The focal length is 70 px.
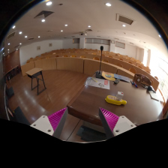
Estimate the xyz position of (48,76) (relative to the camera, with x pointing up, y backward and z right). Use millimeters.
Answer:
(336, -2865, -1749)

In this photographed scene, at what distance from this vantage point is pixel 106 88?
66.4 cm

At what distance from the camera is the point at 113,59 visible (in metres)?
3.12

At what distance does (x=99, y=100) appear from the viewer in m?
0.51

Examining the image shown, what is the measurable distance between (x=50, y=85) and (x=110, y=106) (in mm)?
2283

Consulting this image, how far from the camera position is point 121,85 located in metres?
0.74

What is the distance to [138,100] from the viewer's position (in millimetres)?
472

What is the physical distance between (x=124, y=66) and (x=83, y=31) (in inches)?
131.02

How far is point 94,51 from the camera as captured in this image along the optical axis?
17.913 ft

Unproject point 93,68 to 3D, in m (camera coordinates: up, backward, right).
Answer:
(0.698, -2.959, 0.427)

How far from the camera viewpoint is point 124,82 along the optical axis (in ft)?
2.66

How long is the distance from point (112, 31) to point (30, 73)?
4211mm

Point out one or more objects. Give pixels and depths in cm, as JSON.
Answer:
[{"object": "small table", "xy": [35, 76], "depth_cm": 147.5}, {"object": "brown desk", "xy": [94, 105], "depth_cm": 46.5}]

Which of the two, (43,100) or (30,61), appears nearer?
(43,100)

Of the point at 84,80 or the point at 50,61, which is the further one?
the point at 50,61

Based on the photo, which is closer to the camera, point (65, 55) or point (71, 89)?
point (71, 89)

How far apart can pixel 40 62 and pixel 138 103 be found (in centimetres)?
450.6

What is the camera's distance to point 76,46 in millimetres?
7350
